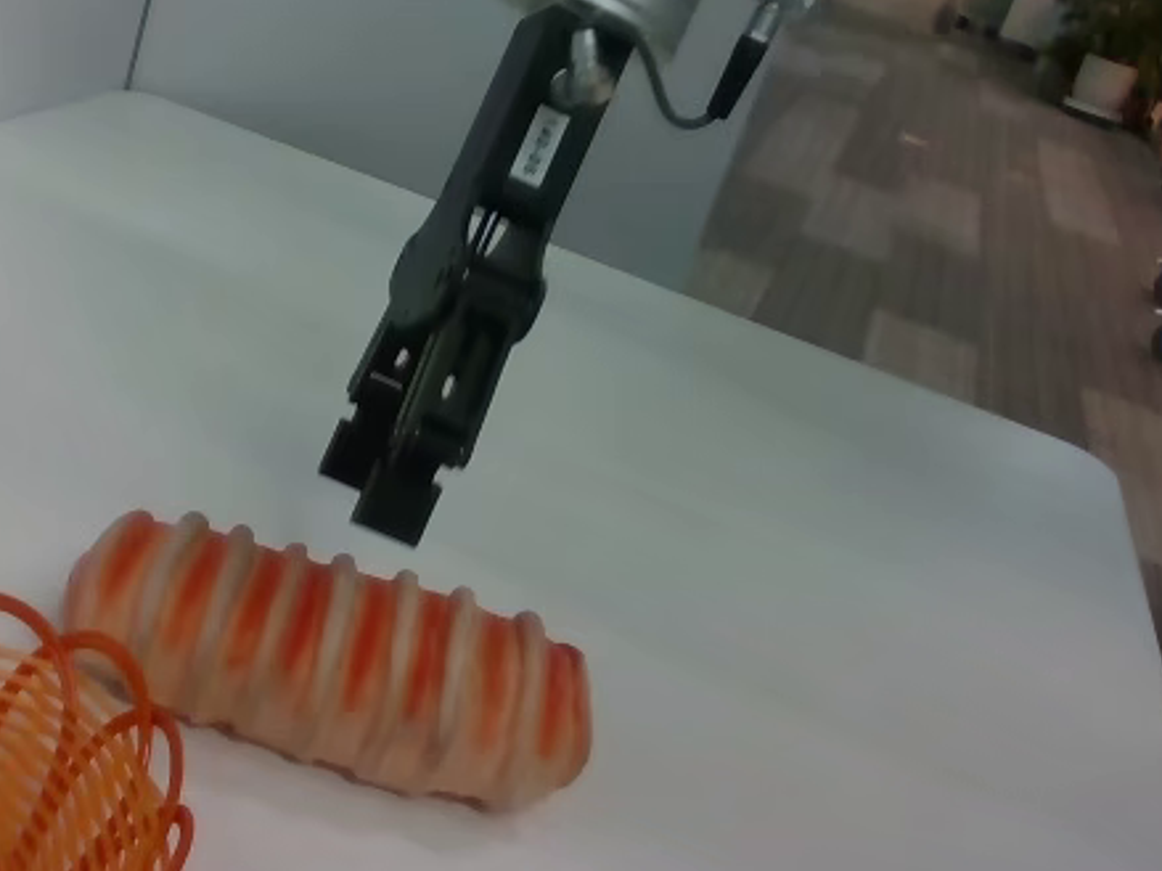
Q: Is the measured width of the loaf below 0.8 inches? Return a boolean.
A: false
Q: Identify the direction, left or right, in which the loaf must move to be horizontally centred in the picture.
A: right
